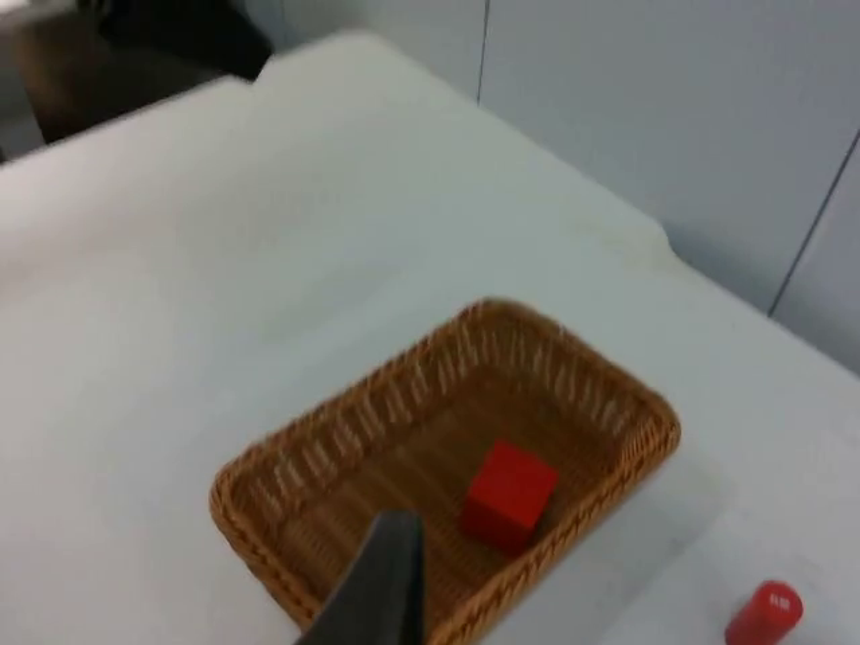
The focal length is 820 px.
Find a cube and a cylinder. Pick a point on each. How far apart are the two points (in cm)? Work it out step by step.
Cube: at (509, 496), depth ≈ 53.9 cm
Cylinder: at (765, 617), depth ≈ 50.3 cm
Offset across the image ≈ 16.5 cm
Depth offset = 53.9 - 50.3 = 3.6 cm
Distance = √(offset across the image² + depth offset²) = √(16.5² + 3.6²) = 16.9 cm
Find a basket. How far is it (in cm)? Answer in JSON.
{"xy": [270, 491], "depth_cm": 56.8}
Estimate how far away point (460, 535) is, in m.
0.578
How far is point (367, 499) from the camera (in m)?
0.594
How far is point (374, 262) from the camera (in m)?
0.790
